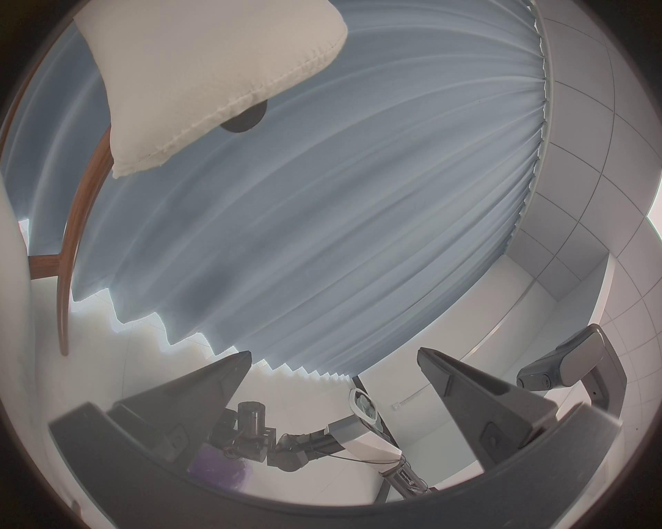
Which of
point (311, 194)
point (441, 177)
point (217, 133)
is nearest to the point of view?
point (217, 133)

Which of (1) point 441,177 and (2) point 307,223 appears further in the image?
(1) point 441,177

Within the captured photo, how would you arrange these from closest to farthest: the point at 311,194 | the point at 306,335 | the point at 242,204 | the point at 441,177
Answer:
1. the point at 242,204
2. the point at 311,194
3. the point at 441,177
4. the point at 306,335

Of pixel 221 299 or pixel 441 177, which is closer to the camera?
pixel 221 299

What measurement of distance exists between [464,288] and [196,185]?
2231mm

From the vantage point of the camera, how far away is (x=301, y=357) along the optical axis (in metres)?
1.07

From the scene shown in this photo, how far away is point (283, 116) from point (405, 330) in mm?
1751

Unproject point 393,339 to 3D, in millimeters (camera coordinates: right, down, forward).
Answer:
(593, 698, 1573)

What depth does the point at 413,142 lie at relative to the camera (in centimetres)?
44.8

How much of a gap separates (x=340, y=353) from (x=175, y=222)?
1.26 meters

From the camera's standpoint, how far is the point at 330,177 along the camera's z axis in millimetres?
447

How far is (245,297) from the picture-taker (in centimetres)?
63.7

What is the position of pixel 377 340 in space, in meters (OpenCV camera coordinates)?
(0.377, 0.609, 1.365)

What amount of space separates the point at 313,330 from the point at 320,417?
74.2 cm

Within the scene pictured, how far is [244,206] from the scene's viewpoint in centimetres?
39.7

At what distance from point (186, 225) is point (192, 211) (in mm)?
35

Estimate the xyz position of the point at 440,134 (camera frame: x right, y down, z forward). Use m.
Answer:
(0.354, -0.424, 0.445)

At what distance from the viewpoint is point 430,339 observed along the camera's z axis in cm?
183.7

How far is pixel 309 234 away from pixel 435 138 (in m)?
0.51

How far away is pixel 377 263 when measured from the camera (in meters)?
0.72

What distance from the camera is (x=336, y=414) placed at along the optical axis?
1.18m

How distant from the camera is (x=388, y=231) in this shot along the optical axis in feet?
2.05

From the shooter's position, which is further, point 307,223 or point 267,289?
point 267,289
